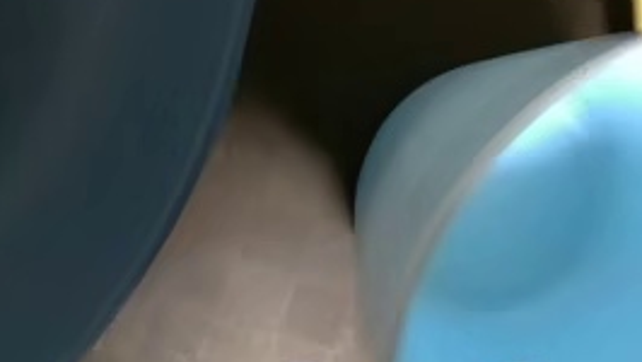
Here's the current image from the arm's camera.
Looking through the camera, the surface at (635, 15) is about 154 millimetres away.
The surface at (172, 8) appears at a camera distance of 112 millimetres.
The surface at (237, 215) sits 157 millimetres from the camera.
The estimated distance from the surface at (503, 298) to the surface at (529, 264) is 8 millimetres.
